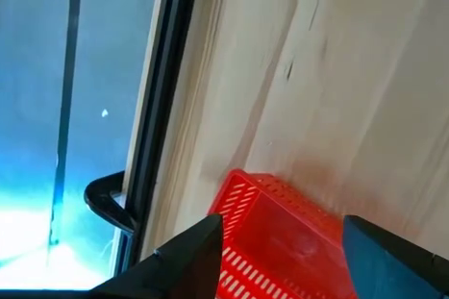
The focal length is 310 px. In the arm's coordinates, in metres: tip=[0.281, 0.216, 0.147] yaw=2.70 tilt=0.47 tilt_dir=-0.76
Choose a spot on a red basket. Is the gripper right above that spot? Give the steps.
Red basket: at (285, 287)
Going straight down, the gripper lands at: (361, 162)
Offset right in the image ≈ -0.063 m
Offset up in the image ≈ -0.126 m
Image right, in the arm's axes = (cos(yaw), sin(yaw)) = (cos(2.70), sin(2.70)) = (-0.904, 0.427)
Image up, in the arm's axes = (-sin(yaw), cos(yaw)) = (-0.427, -0.904)
Move = offset right × image right + offset up × image up = -0.063 × (-0.904, 0.427) + (-0.126) × (-0.427, -0.904) = (0.111, 0.087) m
New position = tip + move = (0.281, 0.216) + (0.111, 0.087) = (0.392, 0.303) m
Distance to move = √(0.111² + 0.087²) = 0.141 m
Lined up (within 0.02 m)? 0.141 ≥ 0.02, so no
